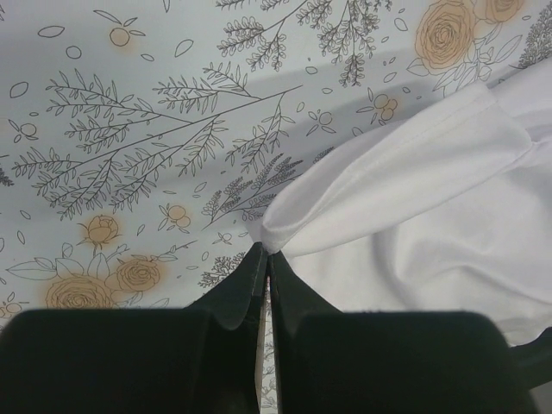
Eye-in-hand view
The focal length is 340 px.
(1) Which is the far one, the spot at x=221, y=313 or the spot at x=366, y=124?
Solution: spot at x=366, y=124
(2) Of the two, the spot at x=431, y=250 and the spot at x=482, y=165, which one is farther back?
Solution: spot at x=431, y=250
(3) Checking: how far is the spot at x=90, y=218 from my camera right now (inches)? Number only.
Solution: 7.7
